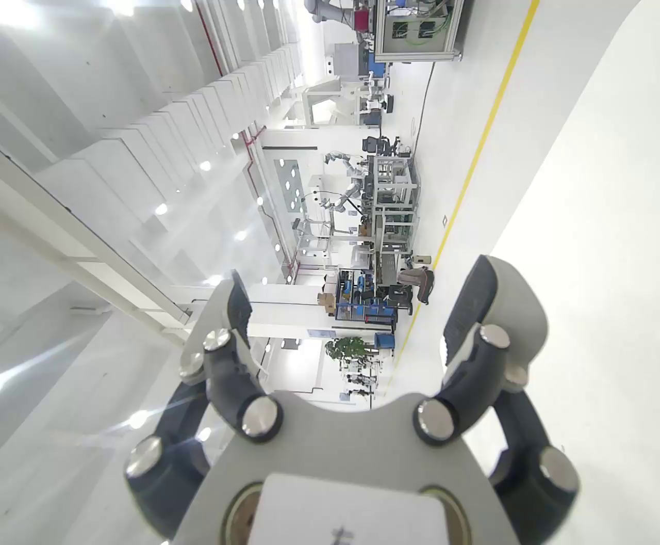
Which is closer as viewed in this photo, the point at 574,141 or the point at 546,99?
the point at 574,141

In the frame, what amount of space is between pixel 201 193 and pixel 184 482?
5273mm

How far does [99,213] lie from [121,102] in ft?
5.303

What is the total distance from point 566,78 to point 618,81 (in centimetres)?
131.6

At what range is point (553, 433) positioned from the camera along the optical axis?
1.312ft

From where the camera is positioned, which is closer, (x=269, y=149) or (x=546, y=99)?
(x=546, y=99)

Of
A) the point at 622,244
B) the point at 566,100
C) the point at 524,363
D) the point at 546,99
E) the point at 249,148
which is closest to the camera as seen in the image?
the point at 524,363

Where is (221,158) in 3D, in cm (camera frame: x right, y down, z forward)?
(-265.3, -201.0, 475.3)

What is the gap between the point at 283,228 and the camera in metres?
6.701

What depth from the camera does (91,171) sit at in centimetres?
233.5

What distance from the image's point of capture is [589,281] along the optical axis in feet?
1.085

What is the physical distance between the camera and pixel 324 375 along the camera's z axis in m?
6.244

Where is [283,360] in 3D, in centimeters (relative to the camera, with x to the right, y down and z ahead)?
(-182.9, 291.9, 634.5)

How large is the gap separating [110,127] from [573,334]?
453.9cm

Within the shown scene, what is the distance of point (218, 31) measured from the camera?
13.377ft

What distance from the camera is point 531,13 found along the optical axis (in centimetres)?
134.3

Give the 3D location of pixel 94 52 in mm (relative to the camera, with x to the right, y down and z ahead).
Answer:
(-2946, -2327, 2615)

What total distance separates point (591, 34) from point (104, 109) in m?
4.511

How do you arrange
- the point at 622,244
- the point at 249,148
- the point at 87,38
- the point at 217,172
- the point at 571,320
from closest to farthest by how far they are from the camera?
the point at 622,244, the point at 571,320, the point at 87,38, the point at 217,172, the point at 249,148

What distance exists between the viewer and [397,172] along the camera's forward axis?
454.5cm

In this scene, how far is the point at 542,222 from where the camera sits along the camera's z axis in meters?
0.417

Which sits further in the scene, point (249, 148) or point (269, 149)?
point (269, 149)

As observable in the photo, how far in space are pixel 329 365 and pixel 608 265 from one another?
673.3cm
